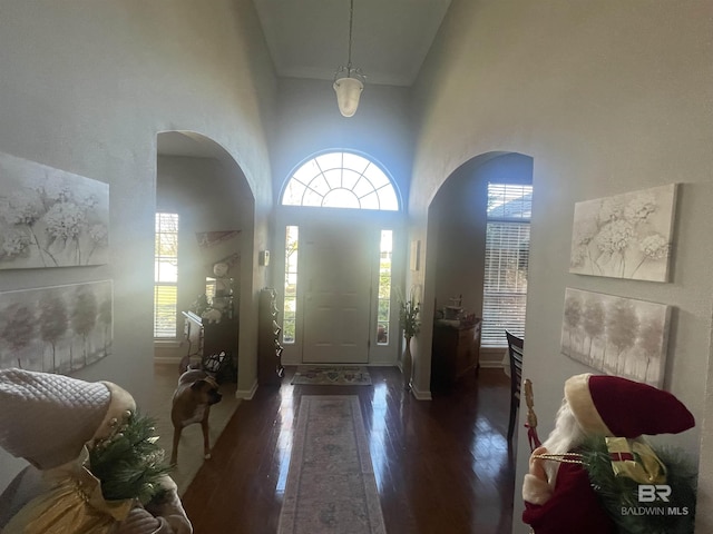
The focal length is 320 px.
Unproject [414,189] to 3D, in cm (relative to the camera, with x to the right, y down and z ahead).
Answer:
(76, -101, 418)

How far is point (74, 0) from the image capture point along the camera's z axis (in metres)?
1.04

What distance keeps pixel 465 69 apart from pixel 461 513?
3282 mm

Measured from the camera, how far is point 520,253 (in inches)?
183

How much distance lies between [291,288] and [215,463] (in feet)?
8.09

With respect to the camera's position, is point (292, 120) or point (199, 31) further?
point (292, 120)

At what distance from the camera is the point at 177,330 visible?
14.6 feet

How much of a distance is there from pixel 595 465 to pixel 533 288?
1053mm

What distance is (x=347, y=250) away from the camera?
4527 mm

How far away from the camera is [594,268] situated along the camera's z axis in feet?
4.20

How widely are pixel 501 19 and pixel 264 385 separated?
13.1 ft

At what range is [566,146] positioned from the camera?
4.85 feet

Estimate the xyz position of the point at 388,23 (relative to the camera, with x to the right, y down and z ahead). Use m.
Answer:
(0.34, -2.59, 3.42)

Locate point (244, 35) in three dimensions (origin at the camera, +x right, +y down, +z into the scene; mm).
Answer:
(-1002, -2078, 2877)

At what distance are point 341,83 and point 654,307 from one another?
2.55 m

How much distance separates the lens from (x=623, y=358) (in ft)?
3.69

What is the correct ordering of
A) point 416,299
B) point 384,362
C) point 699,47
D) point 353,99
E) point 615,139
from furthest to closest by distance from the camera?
point 384,362, point 416,299, point 353,99, point 615,139, point 699,47

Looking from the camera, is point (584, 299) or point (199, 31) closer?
point (584, 299)

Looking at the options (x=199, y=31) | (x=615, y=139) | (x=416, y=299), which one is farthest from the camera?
(x=416, y=299)

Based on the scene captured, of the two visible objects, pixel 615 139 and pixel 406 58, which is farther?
pixel 406 58

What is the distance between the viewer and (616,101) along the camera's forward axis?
3.96ft

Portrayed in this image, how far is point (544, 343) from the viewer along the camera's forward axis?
1.62 metres

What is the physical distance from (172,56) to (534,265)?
7.17ft
